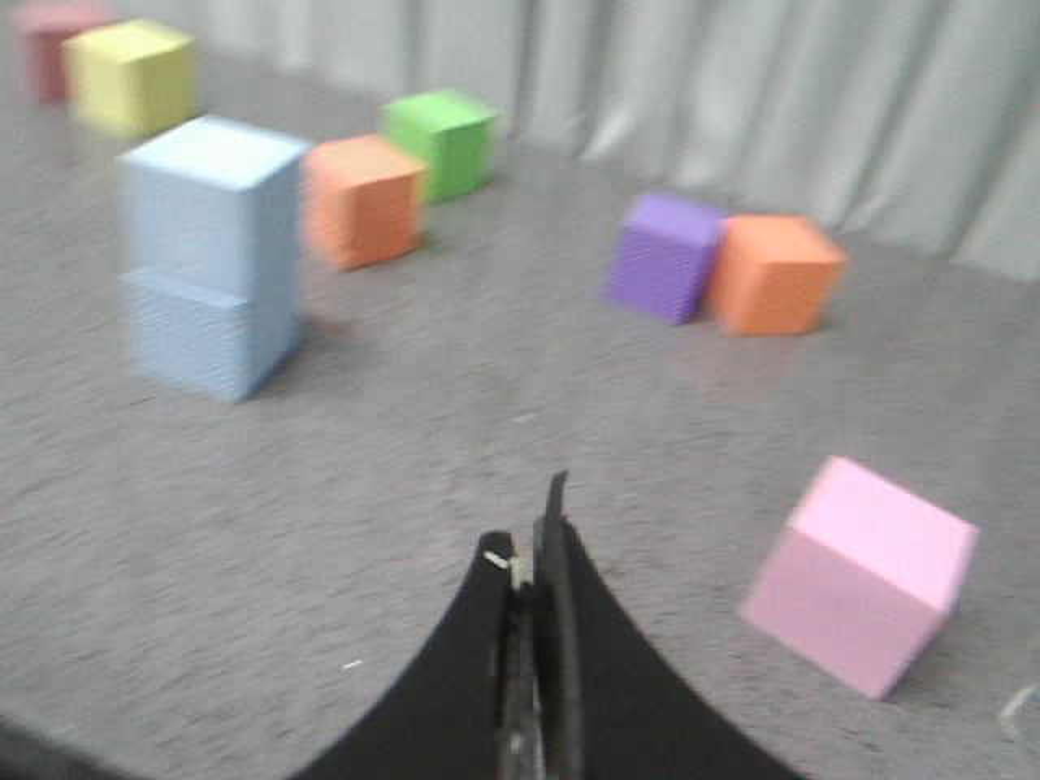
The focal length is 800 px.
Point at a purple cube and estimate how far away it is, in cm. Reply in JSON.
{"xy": [670, 236], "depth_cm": 52.5}
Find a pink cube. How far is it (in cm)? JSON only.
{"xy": [862, 577], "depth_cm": 31.3}
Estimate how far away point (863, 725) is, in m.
0.322
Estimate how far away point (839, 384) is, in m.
0.525
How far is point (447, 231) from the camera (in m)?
0.611
